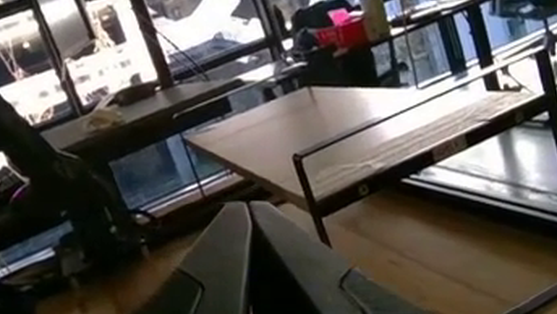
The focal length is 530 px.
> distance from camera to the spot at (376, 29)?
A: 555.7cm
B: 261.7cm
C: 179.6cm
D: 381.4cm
B
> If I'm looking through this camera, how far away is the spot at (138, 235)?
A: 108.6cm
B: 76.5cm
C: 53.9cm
B
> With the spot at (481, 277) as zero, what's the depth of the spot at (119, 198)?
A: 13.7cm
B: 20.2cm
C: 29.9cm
C
